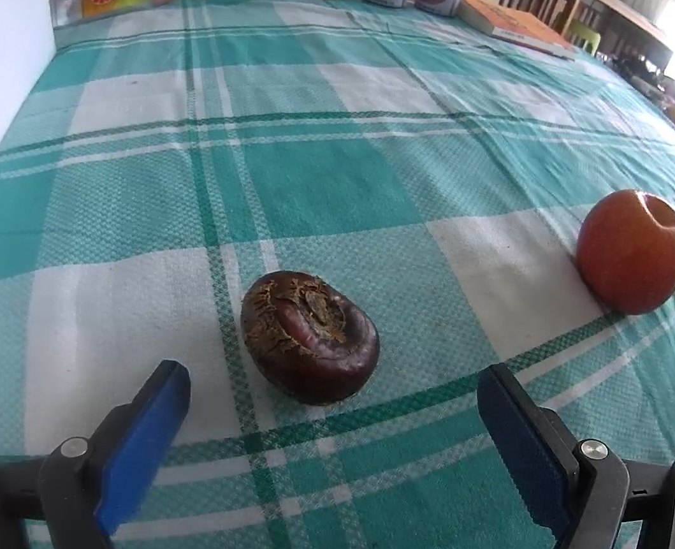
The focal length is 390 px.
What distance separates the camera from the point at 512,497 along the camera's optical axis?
113mm

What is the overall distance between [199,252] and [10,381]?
9.3cm

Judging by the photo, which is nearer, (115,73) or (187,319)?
(187,319)

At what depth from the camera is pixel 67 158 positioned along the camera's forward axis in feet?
0.557

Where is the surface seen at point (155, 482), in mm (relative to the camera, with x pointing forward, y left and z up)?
(98, 54, -64)

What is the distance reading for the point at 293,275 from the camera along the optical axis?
12.5cm

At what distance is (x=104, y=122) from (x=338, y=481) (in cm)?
22.2

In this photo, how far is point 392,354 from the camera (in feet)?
0.465

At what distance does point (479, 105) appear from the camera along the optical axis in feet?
0.939

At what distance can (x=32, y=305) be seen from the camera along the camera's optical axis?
120 mm

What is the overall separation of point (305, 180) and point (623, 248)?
0.160 meters

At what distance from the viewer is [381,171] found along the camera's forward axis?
20.3 centimetres

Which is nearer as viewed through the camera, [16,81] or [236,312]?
[236,312]

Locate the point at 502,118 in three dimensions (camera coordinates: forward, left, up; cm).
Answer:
(28.0, -13.4, 12.5)

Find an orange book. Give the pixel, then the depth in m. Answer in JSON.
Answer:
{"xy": [518, 25], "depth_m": 0.477}

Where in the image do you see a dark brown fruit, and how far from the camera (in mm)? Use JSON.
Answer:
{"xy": [309, 337], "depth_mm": 110}

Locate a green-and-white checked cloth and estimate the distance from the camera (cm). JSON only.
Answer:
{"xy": [336, 143], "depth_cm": 21.3}

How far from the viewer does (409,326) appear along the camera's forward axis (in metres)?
0.150

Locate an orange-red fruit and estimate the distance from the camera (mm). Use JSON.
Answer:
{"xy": [633, 251], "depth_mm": 147}

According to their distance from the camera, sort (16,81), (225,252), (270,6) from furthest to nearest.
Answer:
(270,6) > (16,81) > (225,252)

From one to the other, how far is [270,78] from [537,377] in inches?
9.72
